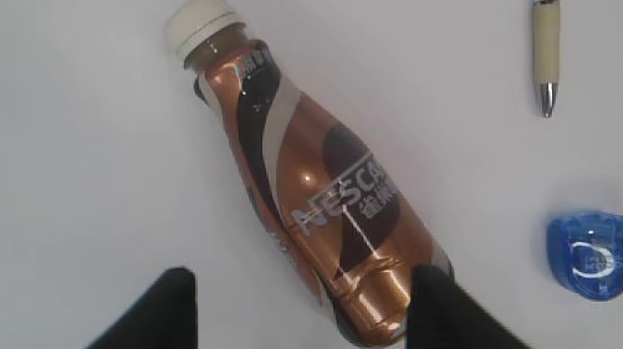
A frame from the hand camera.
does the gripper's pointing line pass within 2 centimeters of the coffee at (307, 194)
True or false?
false
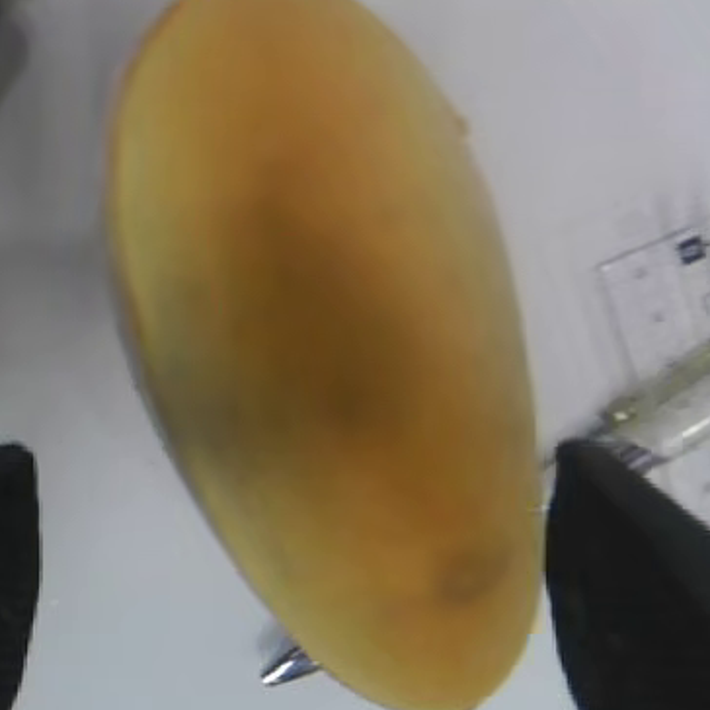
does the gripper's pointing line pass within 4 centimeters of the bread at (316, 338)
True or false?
true
